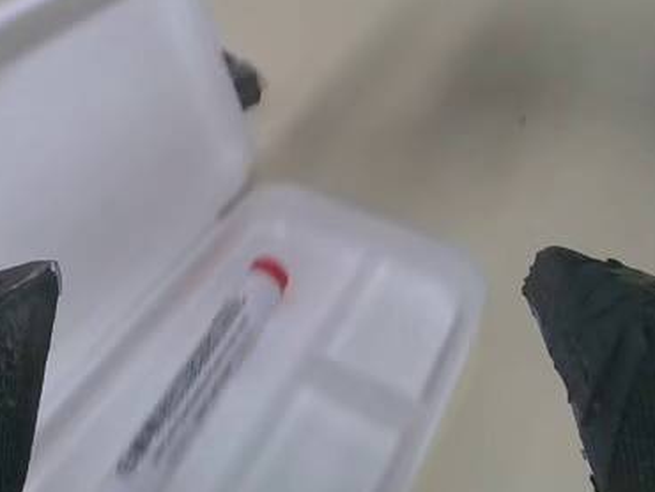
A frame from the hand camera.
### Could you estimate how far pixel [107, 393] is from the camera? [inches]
roughly 7.7 inches

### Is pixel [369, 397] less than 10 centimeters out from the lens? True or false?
false

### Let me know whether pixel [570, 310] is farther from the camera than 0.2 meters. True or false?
false

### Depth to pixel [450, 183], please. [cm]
roughly 28.4 centimeters

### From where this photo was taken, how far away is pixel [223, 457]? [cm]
roughly 18.9 centimeters

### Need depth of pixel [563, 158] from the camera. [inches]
roughly 12.1 inches

